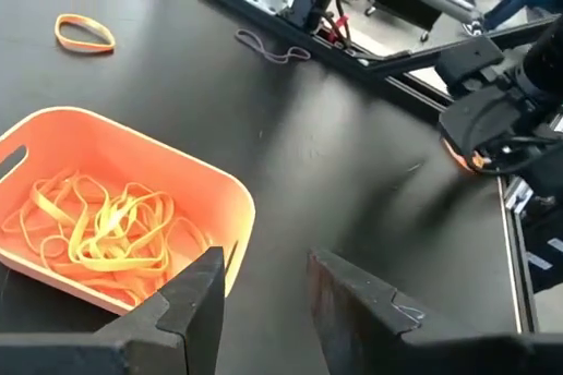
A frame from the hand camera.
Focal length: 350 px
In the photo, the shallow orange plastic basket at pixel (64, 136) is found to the left of the gripper.
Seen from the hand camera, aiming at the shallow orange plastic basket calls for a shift up.
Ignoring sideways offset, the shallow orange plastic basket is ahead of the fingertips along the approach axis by 14 cm.
